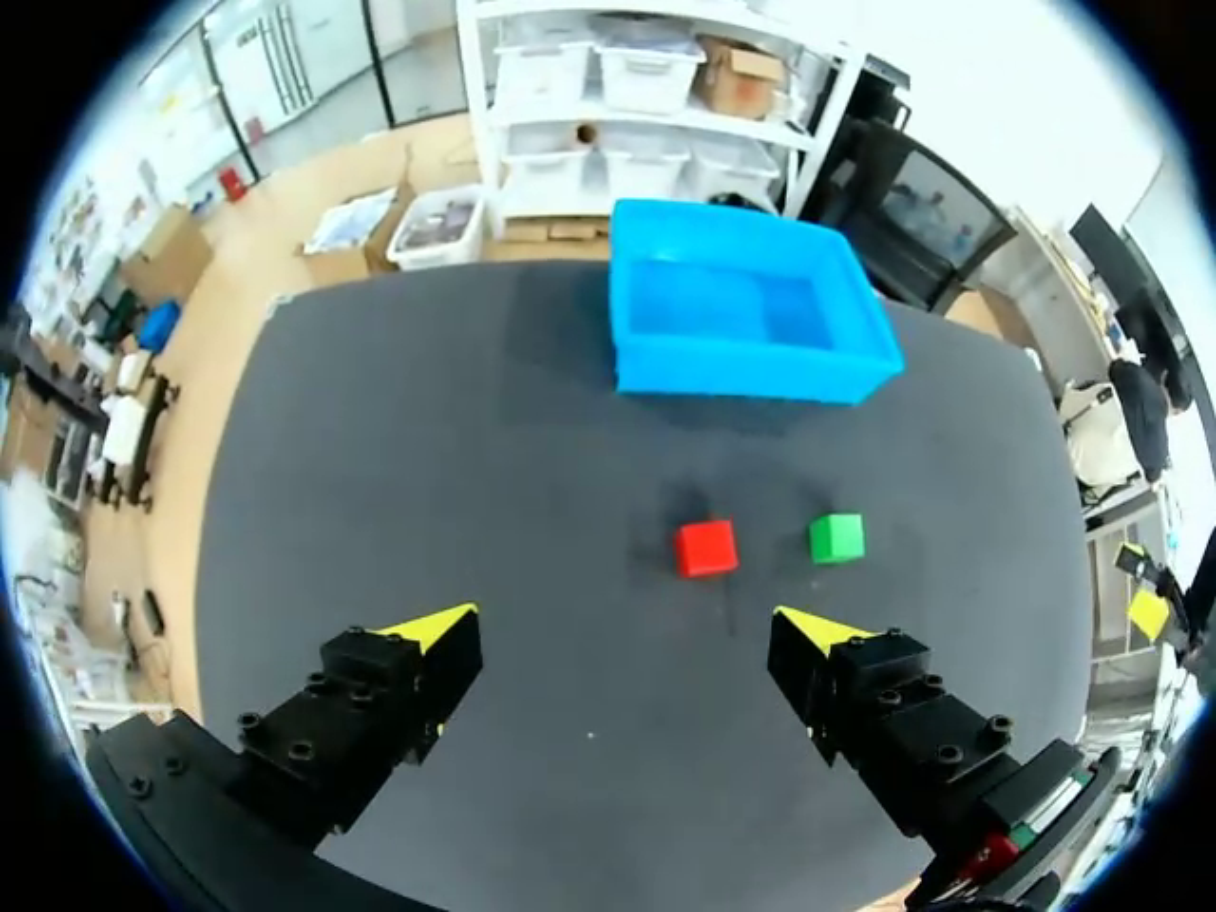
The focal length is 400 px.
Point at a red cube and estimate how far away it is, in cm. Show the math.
Position in the image: (707, 551)
Edge pixels: (677, 553), (734, 544)
Size in pixels = √((734 − 677)² + (553 − 544)²) = 58 px
Real size ≈ 3.6 cm
Distance from the camera = focal length × real size / size in pixels = 400 × 3.6 / 58 = 24.8 cm
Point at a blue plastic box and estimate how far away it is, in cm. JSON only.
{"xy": [736, 303], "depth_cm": 34.5}
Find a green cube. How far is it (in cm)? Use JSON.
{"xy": [838, 532], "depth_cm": 24.7}
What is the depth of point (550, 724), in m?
0.22
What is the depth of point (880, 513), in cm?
28.7
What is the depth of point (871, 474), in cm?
29.9
